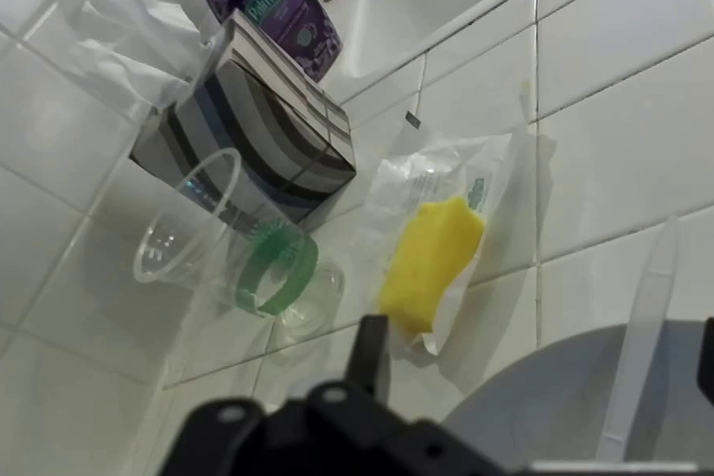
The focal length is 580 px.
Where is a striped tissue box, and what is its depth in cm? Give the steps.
Location: (258, 109)
Edges: (192, 90), (326, 197)
Apparent size = √((326 - 192)² + (197 - 90)²) = 171 px
Actual size ≈ 12.7 cm
Depth = focal length × actual size / apparent size = 580 × 12.7 / 171 = 43.1 cm
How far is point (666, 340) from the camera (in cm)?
20.8
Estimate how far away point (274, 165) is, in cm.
45.6
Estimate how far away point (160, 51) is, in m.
0.46
